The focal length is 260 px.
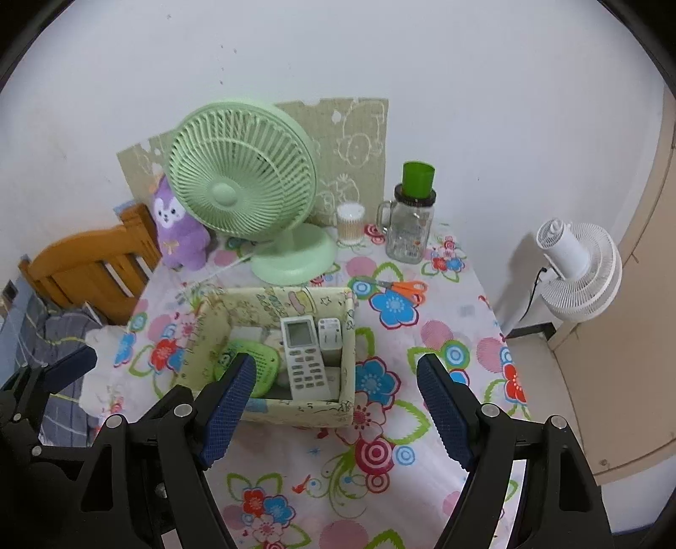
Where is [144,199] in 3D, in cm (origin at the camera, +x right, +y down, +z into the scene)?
(-46.5, -21.9, 47.8)

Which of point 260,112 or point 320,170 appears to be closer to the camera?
point 260,112

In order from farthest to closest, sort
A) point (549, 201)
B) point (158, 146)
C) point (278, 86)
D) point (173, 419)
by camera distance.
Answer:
1. point (549, 201)
2. point (158, 146)
3. point (278, 86)
4. point (173, 419)

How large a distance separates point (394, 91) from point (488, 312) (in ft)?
1.425

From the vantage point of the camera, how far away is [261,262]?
1.605ft

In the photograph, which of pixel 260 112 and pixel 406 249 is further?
pixel 406 249

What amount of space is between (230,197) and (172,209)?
25.4 cm

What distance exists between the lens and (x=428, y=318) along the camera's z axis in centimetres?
40.3

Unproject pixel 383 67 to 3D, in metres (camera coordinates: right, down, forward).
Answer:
(0.084, -0.391, 0.330)

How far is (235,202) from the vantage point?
0.957 feet

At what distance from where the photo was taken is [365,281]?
463 mm

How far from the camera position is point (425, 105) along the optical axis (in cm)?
38.3

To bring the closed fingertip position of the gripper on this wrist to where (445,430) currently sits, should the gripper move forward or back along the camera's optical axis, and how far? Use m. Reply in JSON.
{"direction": "back", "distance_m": 0.048}

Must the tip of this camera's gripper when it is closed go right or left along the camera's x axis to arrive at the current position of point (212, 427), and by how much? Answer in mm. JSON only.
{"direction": "left", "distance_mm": 41}

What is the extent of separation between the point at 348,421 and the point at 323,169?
1.480ft

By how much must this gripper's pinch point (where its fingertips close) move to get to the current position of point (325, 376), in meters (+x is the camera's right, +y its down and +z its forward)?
(-0.014, 0.066, 0.164)

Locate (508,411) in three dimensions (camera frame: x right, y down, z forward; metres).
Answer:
(0.248, 0.176, 0.285)

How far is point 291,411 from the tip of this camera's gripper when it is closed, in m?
0.138

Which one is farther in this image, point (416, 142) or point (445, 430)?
point (416, 142)

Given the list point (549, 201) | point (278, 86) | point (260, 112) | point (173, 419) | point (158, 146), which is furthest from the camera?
point (549, 201)

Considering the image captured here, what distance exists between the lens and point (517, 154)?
0.439 meters

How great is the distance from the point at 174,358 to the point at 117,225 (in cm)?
43.6

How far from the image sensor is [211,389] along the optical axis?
0.085m

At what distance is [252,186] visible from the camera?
0.273 metres

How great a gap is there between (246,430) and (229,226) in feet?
0.918

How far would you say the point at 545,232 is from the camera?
484mm

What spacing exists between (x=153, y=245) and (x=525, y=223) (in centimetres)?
101.1
